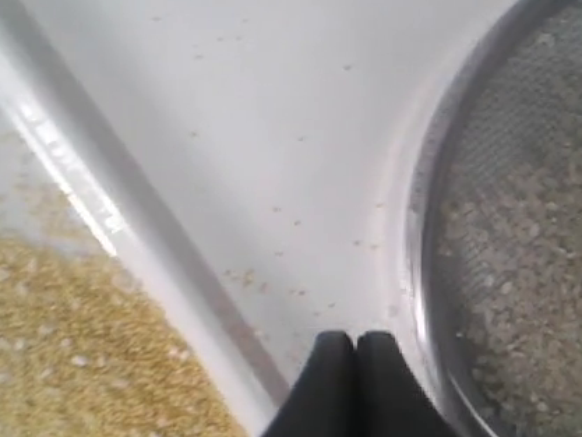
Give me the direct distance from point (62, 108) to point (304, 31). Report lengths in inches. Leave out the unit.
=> 3.1
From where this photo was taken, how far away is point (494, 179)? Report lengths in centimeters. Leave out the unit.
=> 21.8
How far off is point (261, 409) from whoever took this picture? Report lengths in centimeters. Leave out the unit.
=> 23.7
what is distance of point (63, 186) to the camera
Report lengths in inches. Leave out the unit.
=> 8.8
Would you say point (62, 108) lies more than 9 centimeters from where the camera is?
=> yep
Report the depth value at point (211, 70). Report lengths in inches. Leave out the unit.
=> 8.6
